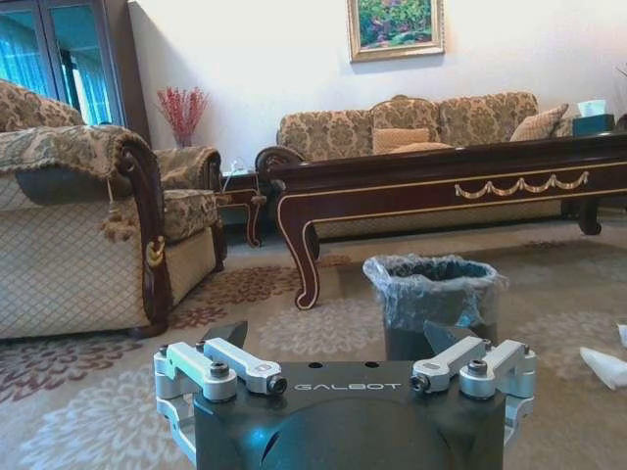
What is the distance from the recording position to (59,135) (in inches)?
39.70

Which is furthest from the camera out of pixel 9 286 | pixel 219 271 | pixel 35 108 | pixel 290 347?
pixel 219 271

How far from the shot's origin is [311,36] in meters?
3.239

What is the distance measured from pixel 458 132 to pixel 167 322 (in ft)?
8.620

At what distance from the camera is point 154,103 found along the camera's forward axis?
332.7cm

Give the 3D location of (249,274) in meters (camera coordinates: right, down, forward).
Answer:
(-0.337, 0.175, 1.969)

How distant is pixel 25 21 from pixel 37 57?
244mm

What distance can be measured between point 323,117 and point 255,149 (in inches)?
26.66

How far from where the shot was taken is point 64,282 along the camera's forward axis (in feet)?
3.918

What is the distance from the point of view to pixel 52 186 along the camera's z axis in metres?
1.031

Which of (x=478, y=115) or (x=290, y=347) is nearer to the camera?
(x=290, y=347)

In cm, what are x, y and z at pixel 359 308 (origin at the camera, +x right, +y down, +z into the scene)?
(15.2, 23.9, 134.4)

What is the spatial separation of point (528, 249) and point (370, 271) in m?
1.502

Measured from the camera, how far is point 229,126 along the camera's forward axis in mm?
3355

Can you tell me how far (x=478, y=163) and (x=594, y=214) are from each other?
1.221 metres

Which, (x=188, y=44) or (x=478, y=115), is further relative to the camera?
(x=188, y=44)

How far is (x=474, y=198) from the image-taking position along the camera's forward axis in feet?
4.346

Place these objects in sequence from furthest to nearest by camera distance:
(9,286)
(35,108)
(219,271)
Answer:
(219,271), (35,108), (9,286)

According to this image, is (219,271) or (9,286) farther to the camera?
(219,271)

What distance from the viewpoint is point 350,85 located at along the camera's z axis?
10.838 ft

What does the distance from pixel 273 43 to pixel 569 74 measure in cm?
253.4

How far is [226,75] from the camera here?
329.3 centimetres

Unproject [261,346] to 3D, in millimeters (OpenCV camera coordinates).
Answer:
(-158, 309, 1124)
